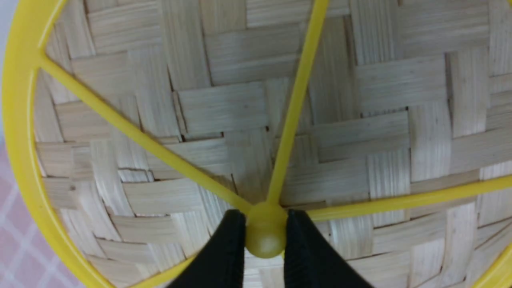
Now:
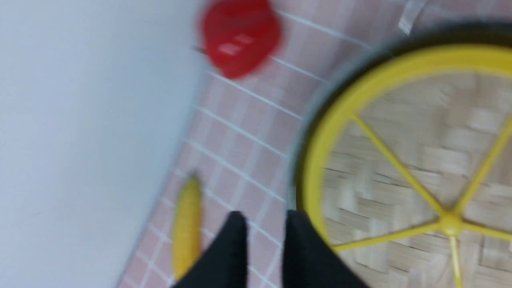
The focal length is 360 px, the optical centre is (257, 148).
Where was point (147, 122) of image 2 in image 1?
out of view
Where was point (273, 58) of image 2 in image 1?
out of view
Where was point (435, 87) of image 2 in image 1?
out of view
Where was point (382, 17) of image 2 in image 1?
out of view
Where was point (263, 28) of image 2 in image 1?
out of view
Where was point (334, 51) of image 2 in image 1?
out of view
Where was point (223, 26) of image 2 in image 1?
out of view
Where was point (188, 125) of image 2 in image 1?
out of view
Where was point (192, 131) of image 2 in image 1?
out of view
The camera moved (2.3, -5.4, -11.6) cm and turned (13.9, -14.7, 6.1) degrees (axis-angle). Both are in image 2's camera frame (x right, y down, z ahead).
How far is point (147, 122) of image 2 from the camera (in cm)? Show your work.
Match in image 1: out of view, so can't triangulate
Depth ≈ 37.1 cm
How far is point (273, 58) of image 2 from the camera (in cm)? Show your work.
Match in image 1: out of view, so can't triangulate
Depth ≈ 43.6 cm
